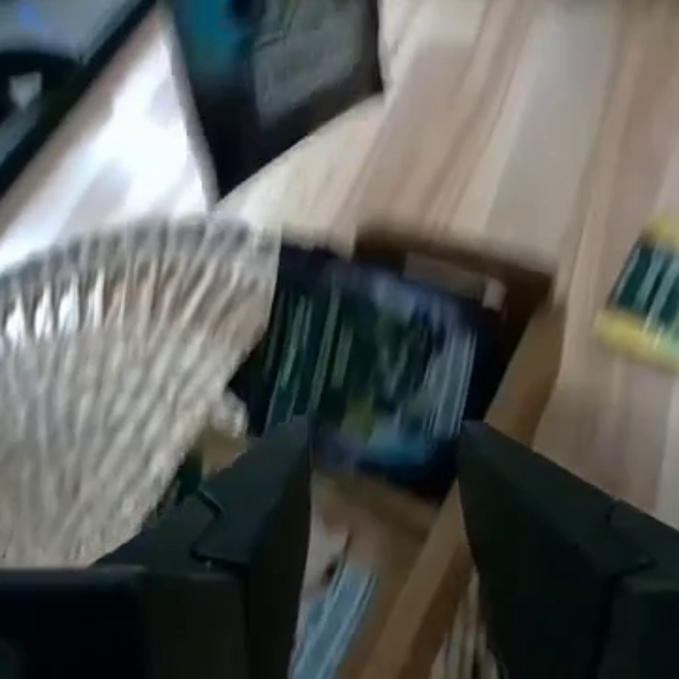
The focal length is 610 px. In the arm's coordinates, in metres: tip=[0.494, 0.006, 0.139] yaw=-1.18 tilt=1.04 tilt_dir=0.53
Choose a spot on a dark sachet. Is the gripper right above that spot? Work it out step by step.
Dark sachet: pixel (376, 359)
Where the gripper would land: (442, 578)
Gap right in the image ≈ -0.012 m
Gap up in the image ≈ 0.062 m
Image right, in the arm's axes = (cos(yaw), sin(yaw)) = (cos(-1.18), sin(-1.18)) = (0.381, -0.925)
Image up, in the arm's axes = (-sin(yaw), cos(yaw)) = (0.925, 0.381)
Move = gap right · image right + gap up · image up = -0.012 · (0.381, -0.925) + 0.062 · (0.925, 0.381) = (0.053, 0.035) m
Goal = tip + move = (0.494, 0.006) + (0.053, 0.035) = (0.547, 0.041) m
Distance to move = √(0.053² + 0.035²) = 0.064 m
Lined up (within 0.02 m)? 0.064 ≥ 0.02, so no
